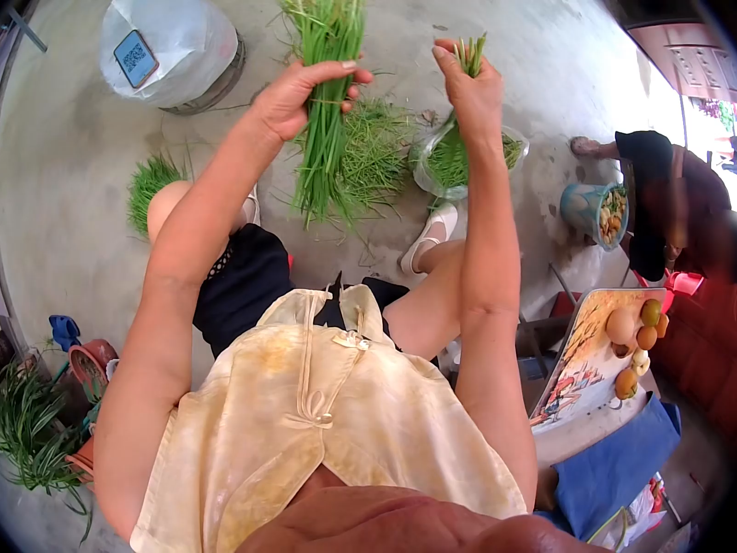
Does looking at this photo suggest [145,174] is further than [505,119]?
No

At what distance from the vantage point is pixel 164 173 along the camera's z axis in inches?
25.34

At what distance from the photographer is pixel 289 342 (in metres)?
0.298

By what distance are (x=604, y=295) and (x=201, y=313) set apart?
71.9cm

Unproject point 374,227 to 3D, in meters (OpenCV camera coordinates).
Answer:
(0.019, -0.145, 0.831)

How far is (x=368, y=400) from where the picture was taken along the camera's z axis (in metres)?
0.239

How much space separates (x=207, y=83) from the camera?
48.3 cm

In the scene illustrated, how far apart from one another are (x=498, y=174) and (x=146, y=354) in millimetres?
396

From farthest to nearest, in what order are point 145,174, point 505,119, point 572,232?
point 572,232 → point 505,119 → point 145,174

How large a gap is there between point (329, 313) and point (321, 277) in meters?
0.385

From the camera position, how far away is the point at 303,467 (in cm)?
16.4

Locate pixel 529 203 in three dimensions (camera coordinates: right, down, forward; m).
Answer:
(0.593, -0.262, 0.890)

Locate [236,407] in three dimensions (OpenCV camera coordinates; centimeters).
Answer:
(-9.8, 10.0, 18.2)

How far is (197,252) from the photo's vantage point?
0.284m

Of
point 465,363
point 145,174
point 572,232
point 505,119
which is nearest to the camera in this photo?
point 465,363

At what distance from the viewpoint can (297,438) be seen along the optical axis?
7.56 inches

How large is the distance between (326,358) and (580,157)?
115.8 cm

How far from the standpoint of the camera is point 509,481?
0.162 meters

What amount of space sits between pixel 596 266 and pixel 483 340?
1.165 m

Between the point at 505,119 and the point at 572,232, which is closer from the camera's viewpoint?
the point at 505,119

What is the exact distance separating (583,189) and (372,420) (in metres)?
1.006

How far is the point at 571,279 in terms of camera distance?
1009 millimetres
